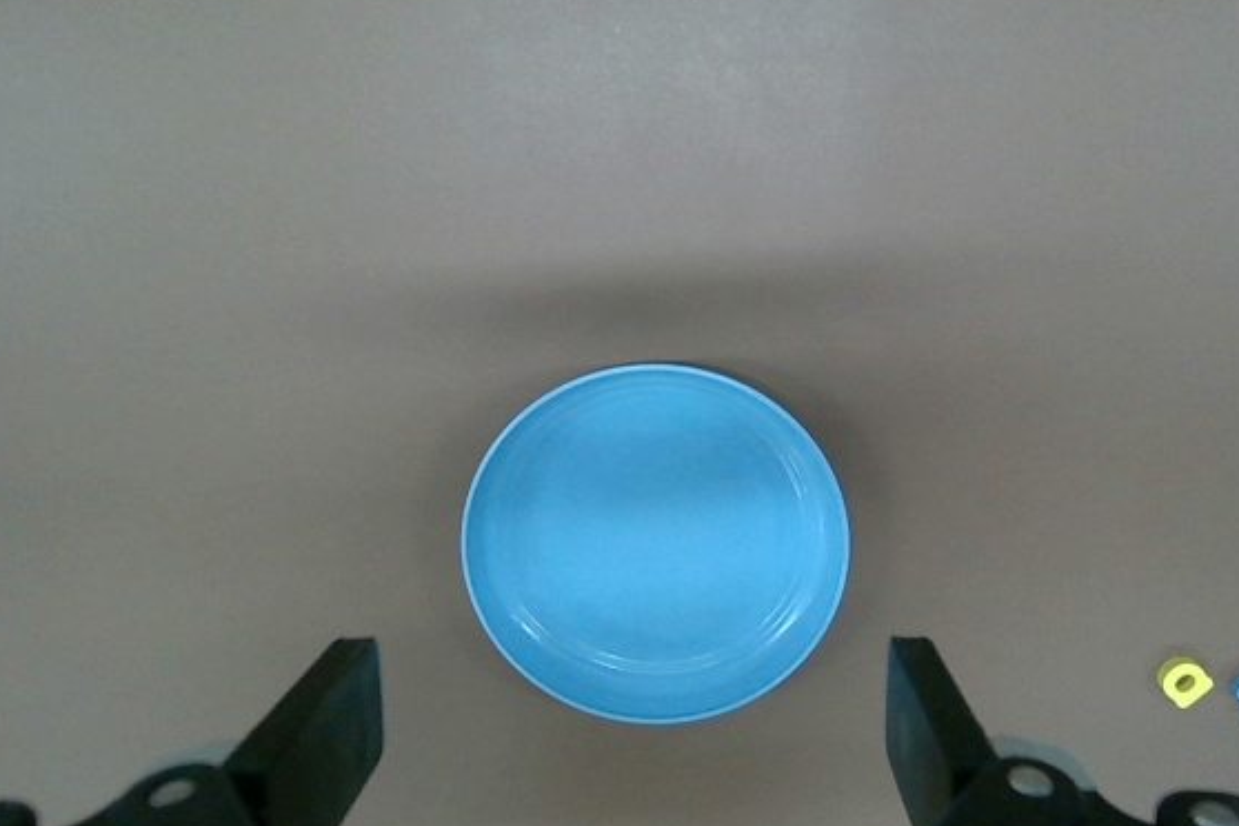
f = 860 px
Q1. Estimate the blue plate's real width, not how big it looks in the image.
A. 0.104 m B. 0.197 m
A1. B

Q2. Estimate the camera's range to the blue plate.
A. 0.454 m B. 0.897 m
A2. A

